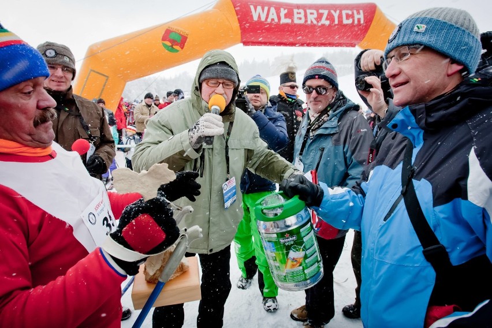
**Looking at this photo, is the race number bib located at (99, 218) or the orange microphone located at (215, 110) farther from where the picture was taken?**
the orange microphone

**Depth-wise, which is further back, the photographer holding camera located at (381, 107) or the point at (414, 248)?**
the photographer holding camera located at (381, 107)

**Find the real distance, not the image one, between the orange microphone located at (215, 110) and the race number bib located at (99, 218). Report lengths in cm.**
63cm

**Do you think the black glove located at (141, 233) or the point at (85, 116) is closer to the camera?**
the black glove located at (141, 233)

**Which of the point at (0, 97) and the point at (419, 81) is at the greater distance from the camera?**
the point at (419, 81)

